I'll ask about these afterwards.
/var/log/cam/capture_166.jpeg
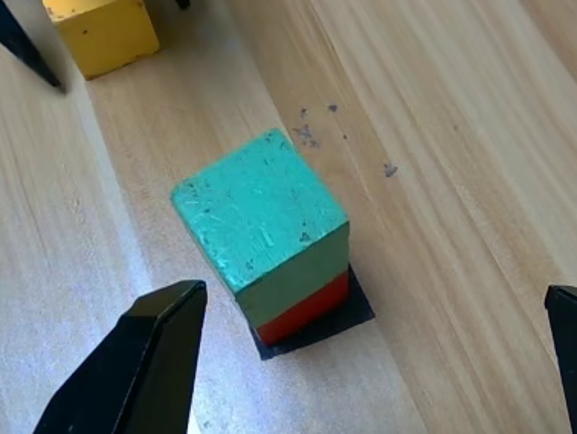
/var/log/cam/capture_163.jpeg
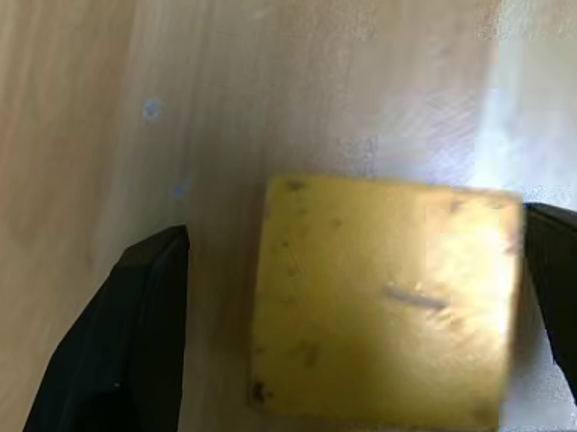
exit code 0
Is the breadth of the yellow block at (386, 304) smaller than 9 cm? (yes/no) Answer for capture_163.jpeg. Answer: yes
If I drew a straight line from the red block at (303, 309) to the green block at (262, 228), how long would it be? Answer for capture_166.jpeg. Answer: The distance is about 5.7 cm.
